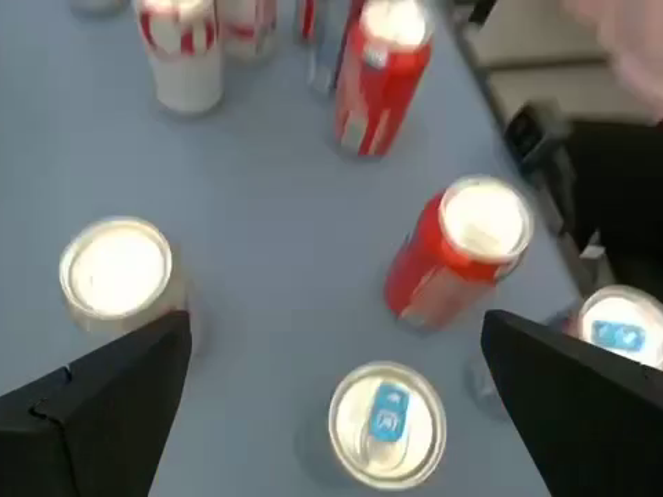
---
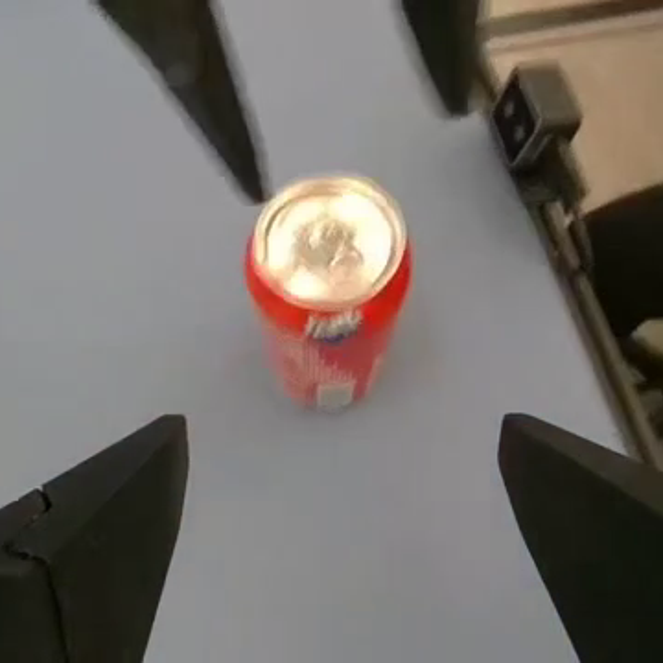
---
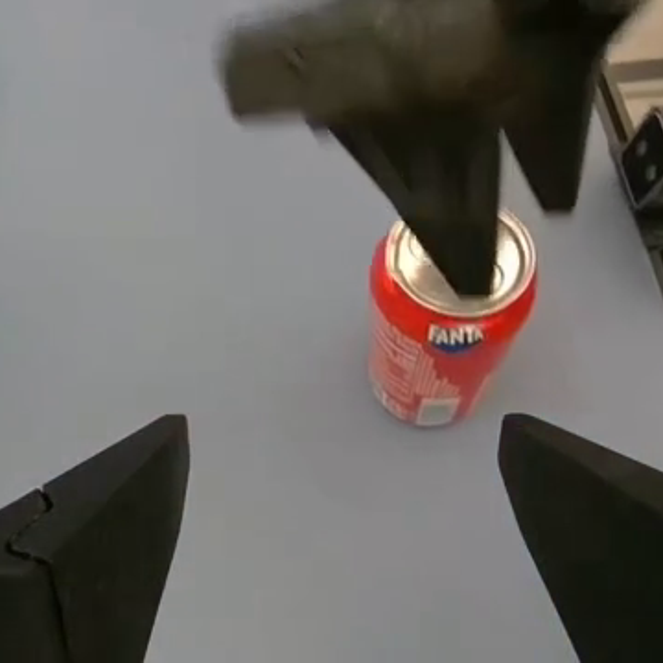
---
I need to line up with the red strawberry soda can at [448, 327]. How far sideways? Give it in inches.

1.8 inches to the right.

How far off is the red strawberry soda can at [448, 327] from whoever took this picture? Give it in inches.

8.4 inches.

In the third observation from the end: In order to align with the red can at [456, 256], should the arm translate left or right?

Right.

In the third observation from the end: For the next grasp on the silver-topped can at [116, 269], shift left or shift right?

Left.

